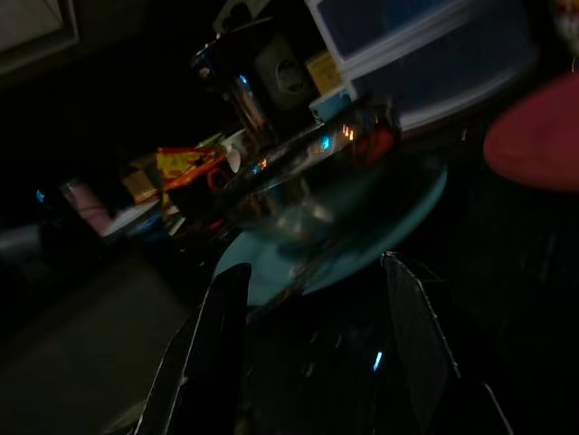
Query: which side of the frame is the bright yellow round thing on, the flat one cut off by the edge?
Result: It's red, not yellow, and on the right.
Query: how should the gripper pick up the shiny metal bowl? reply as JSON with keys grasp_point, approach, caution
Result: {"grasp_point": "rim of the bowl", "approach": "one finger inside the rim and one outside, then close gently", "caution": "smooth shiny metal may slip, and it may hold something, so keep it level"}
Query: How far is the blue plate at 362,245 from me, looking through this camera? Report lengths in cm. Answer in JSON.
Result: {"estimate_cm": 24.9}
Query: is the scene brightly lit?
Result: No, it's very dark.
